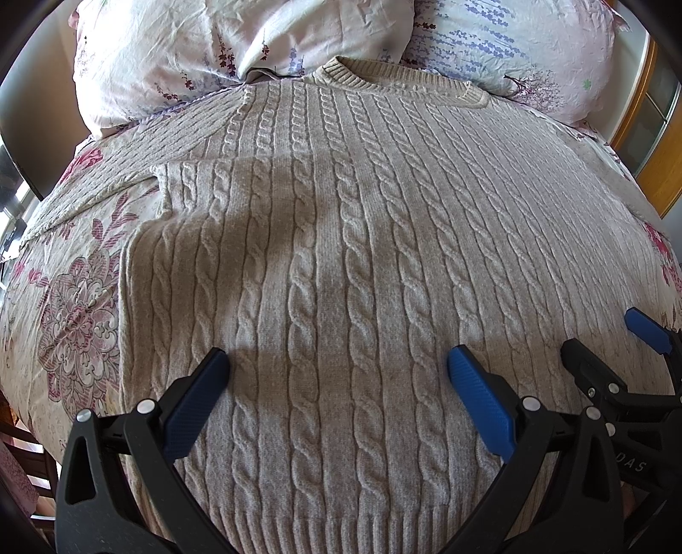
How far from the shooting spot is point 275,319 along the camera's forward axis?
118 millimetres

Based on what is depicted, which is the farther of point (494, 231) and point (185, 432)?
point (494, 231)

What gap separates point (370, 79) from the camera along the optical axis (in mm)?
305

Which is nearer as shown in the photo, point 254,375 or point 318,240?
point 254,375

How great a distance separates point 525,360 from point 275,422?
0.127 meters

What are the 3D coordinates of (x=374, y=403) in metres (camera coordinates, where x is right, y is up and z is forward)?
(0.015, -0.052, 0.103)

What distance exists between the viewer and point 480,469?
3.28 inches

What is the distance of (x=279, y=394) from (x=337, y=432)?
0.029 metres

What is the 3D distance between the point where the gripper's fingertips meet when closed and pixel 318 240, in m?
0.058

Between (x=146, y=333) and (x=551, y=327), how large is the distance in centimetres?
22.9

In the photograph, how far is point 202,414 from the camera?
7.8 cm

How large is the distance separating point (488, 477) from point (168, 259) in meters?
0.196

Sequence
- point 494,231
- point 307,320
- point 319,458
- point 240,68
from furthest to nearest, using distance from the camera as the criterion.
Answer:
point 240,68
point 494,231
point 307,320
point 319,458

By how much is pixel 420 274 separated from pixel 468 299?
1.17 inches

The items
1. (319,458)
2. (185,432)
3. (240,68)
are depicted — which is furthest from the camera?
(240,68)

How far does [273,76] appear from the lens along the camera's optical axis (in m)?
0.413

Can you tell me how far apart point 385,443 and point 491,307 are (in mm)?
88

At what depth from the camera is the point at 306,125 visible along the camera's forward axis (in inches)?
8.56

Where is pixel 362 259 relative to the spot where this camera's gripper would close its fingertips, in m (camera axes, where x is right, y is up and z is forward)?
(0.013, 0.046, 0.005)

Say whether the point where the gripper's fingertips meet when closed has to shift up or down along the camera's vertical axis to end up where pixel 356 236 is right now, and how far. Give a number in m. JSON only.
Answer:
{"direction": "up", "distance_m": 0.060}

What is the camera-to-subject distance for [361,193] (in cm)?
16.1

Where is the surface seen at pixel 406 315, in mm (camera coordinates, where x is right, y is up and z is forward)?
(32, -16, 122)

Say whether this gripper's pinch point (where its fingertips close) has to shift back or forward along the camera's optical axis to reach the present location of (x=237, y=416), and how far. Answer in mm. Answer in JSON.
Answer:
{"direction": "back", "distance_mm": 32}

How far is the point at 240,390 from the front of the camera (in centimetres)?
10.4

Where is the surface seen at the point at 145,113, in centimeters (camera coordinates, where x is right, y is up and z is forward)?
(-45.0, 39.1, 38.7)

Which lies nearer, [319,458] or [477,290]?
[319,458]

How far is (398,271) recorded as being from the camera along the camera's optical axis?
13.3 centimetres
